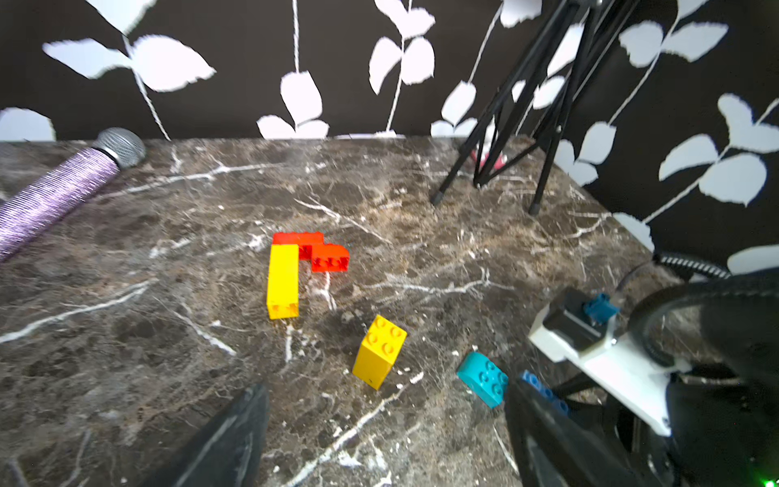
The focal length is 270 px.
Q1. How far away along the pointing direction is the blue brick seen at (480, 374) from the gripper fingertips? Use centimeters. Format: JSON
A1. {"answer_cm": 14.1}

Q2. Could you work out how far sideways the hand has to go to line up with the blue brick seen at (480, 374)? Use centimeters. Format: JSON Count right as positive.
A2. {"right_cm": 10.7}

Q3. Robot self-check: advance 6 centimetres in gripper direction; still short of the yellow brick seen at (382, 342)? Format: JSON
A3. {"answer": true}

